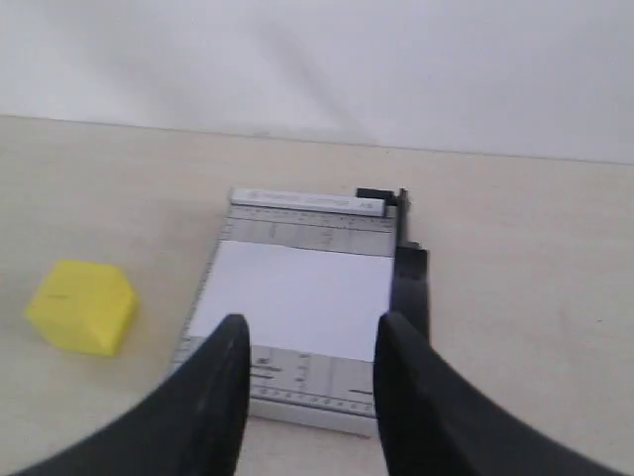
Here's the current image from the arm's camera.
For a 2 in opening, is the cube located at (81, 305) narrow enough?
nope

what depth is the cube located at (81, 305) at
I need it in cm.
42.5 cm

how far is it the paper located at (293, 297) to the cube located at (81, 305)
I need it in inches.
7.2 in

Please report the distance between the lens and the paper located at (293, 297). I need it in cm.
43.7 cm

